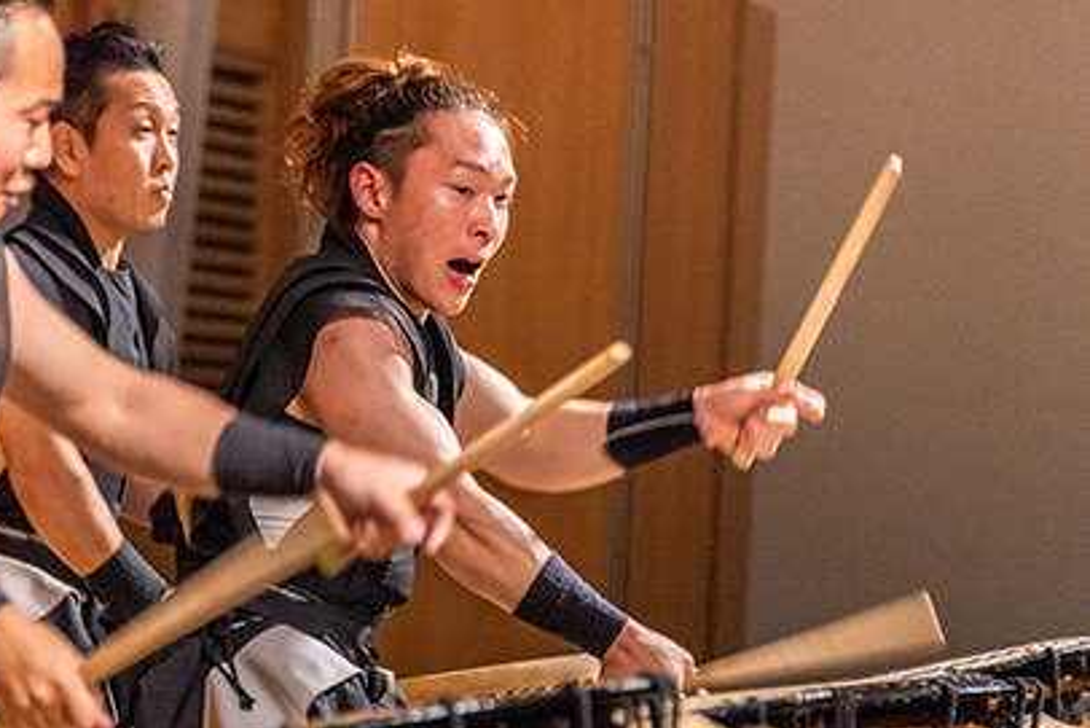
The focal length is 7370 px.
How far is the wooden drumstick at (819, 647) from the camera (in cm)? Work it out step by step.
Opposite edges: (698, 691), (936, 611)
Actual span ≈ 24.1 cm
Span in pixels = sqrt((936 - 698)^2 + (691 - 611)^2) = 251 px
Distance = focal length * actual span / span in pixels = 7370 * 24.1 / 251 = 707.6 cm
